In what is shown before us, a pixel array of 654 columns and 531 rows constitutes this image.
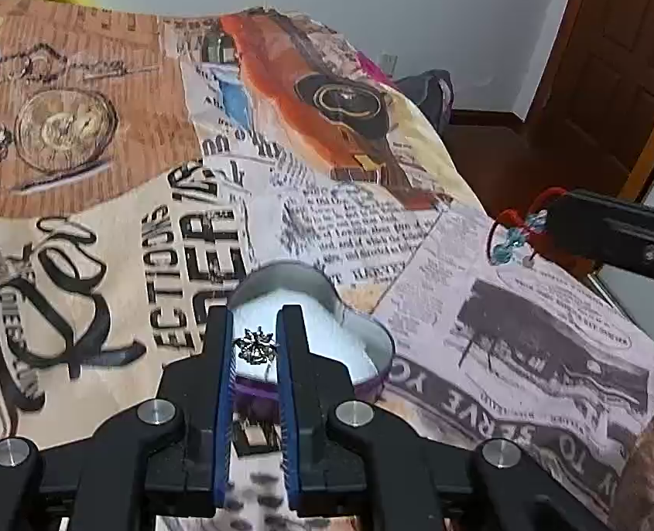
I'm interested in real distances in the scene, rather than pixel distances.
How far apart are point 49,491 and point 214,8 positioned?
4.862 ft

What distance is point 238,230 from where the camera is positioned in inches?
13.10

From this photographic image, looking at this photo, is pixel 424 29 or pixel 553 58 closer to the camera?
pixel 424 29

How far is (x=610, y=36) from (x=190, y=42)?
1736mm

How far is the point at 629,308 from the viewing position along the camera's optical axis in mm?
1135

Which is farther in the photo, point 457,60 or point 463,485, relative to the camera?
point 457,60

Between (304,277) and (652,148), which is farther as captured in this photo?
(652,148)

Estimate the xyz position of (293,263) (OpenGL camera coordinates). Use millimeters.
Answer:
(-20, 1, -291)

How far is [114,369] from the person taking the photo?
231 millimetres

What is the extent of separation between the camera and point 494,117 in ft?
6.963

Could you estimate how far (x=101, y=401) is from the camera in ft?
0.710

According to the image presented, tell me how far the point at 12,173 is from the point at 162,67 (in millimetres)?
248

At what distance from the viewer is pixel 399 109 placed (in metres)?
0.727

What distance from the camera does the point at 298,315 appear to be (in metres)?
0.121

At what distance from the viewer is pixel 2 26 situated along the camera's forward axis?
45.3cm

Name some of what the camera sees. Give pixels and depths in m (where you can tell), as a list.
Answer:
- printed bedspread (25,245)
- purple heart-shaped tin (354,338): 0.267 m
- small silver ornament (257,347)

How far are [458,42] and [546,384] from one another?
70.17 inches

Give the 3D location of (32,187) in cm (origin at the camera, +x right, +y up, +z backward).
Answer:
(-30.9, 7.6, -42.8)
